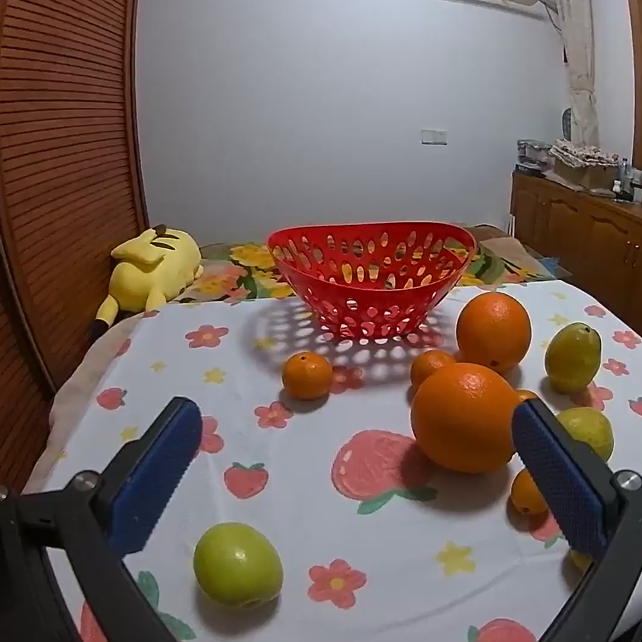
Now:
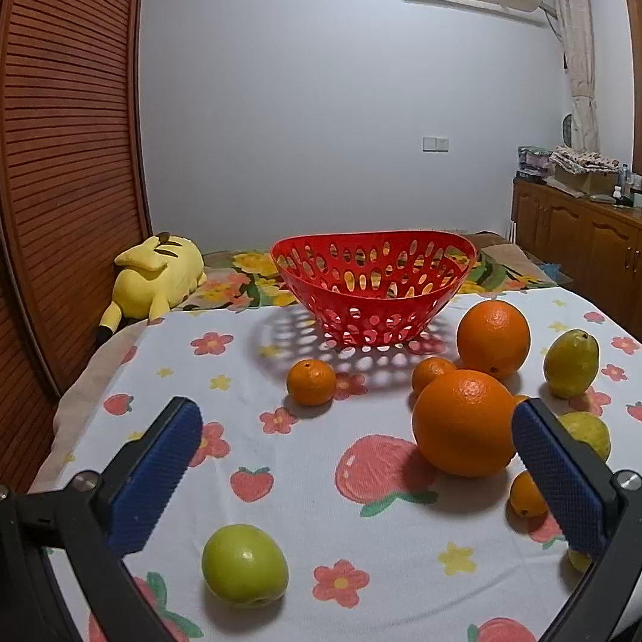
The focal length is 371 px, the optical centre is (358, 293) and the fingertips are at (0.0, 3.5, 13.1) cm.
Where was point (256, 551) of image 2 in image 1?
[249, 551]
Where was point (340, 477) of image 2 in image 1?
[336, 473]
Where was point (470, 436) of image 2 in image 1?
[469, 431]
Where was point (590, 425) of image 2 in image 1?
[593, 420]
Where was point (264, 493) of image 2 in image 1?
[258, 490]
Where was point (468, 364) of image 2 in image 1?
[468, 357]
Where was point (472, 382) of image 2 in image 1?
[472, 376]
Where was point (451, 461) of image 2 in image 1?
[450, 456]
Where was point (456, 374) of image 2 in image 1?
[455, 368]
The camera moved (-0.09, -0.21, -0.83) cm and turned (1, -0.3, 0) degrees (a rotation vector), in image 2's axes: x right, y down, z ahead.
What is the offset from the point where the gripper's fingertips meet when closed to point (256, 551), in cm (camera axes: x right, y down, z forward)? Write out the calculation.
Same point in image 1: (249, 551)
Lens distortion: too large to triangulate
Estimated depth ≈ 16.1 cm
Right of the camera ≈ -5.6 cm
Down from the camera ≈ 14.1 cm
From the fingertips = (right, down, depth) − fingertips = (-5.6, 14.1, 16.1) − (0.0, 3.5, 13.1) = (-5.6, 10.6, 3.0) cm
Is that point where the fingertips would close? no
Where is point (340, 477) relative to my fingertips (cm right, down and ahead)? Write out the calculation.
Same point in image 1: (336, 473)
Lens distortion: too large to triangulate
Estimated depth ≈ 26.0 cm
Right of the camera ≈ -1.4 cm
Down from the camera ≈ 14.1 cm
From the fingertips = (right, down, depth) − fingertips = (-1.4, 14.1, 26.0) − (0.0, 3.5, 13.1) = (-1.4, 10.6, 12.9) cm
Is that point where the fingertips would close? no
